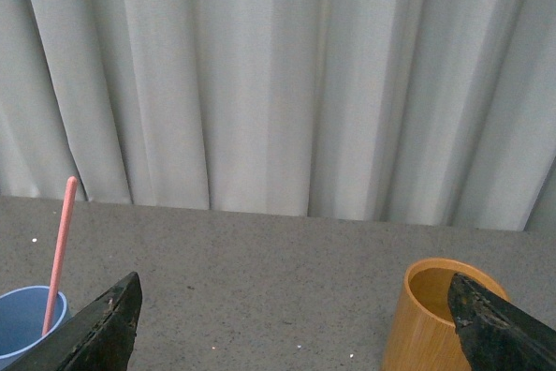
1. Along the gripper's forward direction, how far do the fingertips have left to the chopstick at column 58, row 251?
18.7cm
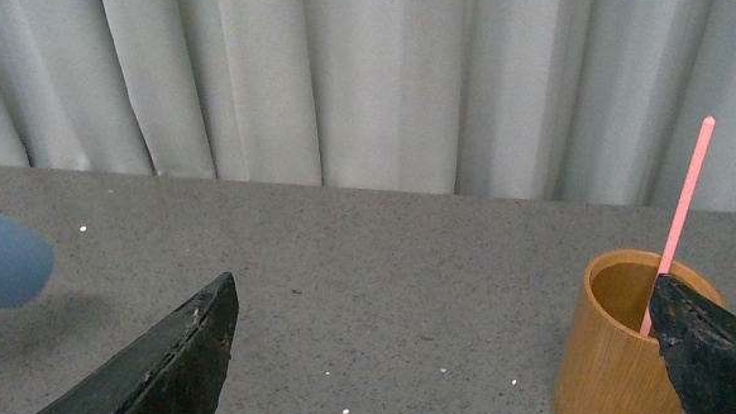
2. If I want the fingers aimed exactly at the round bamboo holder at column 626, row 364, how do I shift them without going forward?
Right by 12.8cm / down by 17.2cm
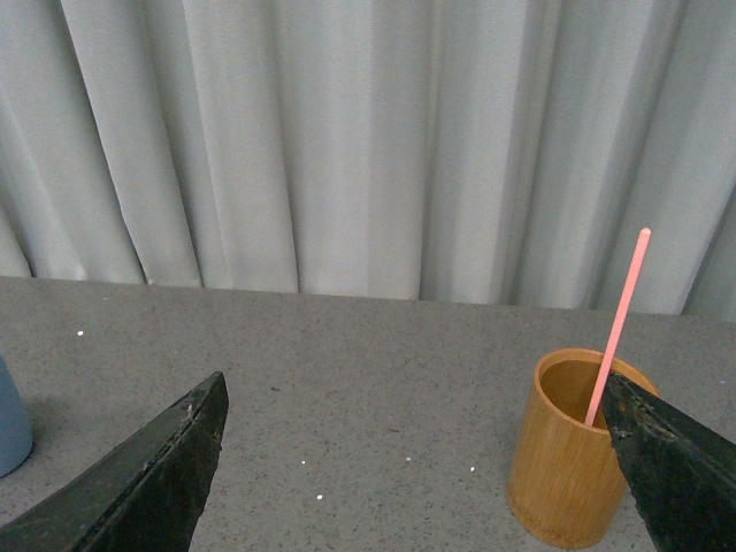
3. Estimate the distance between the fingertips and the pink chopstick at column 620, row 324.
28.0cm
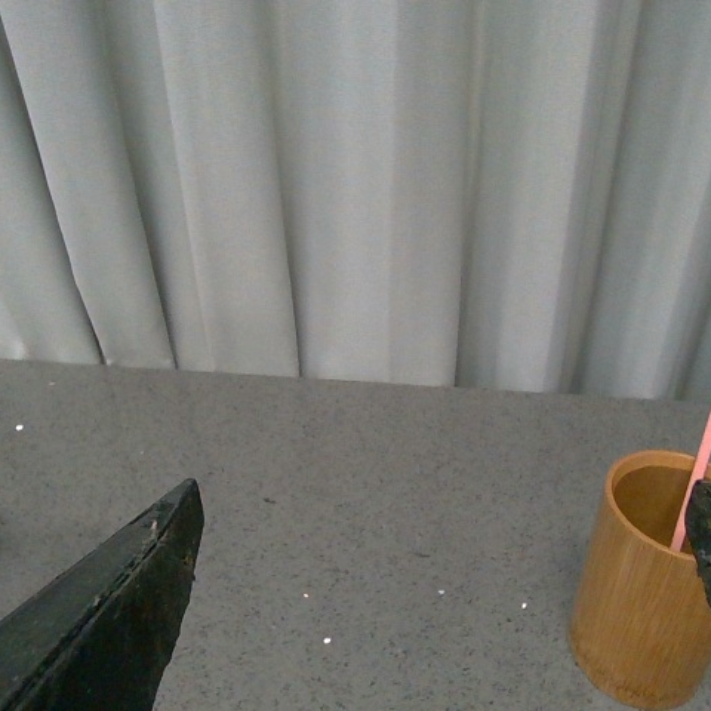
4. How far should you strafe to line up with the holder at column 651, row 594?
Right by 12.6cm
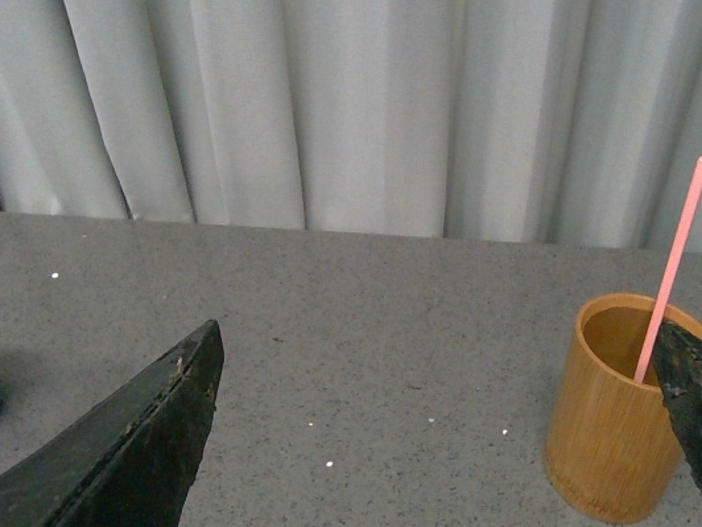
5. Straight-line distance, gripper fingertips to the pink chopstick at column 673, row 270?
28.0cm
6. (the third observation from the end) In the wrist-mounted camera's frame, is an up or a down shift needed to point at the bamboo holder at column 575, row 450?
Down
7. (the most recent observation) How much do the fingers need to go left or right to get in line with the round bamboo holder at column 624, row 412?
Right by 12.5cm
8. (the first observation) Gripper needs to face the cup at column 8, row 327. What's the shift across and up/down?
Left by 24.1cm / down by 20.8cm
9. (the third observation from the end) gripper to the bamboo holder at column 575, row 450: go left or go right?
Right
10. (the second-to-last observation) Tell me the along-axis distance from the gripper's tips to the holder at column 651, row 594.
12.1cm
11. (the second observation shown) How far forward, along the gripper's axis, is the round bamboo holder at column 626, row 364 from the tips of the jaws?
12.1cm
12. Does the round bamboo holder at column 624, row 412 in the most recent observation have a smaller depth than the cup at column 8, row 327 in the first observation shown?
Yes
